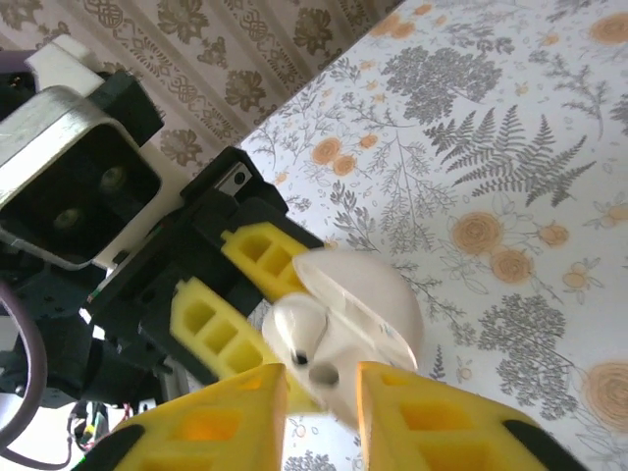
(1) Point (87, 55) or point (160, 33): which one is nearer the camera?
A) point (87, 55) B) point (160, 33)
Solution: A)
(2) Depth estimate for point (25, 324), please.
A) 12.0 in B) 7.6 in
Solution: B)
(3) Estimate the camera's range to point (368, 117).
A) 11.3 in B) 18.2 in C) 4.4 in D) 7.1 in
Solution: B)
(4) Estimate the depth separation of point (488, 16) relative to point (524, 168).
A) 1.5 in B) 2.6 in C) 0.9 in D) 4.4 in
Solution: D)
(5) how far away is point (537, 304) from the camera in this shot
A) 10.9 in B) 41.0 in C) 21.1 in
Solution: A)
